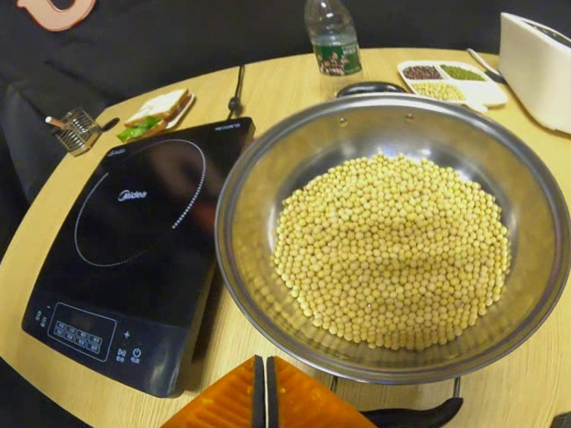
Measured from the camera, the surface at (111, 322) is 21.6 cm away.
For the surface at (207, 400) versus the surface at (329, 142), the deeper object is the surface at (329, 142).
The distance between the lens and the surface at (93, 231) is 30.0 cm.
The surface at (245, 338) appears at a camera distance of 21.9 cm.
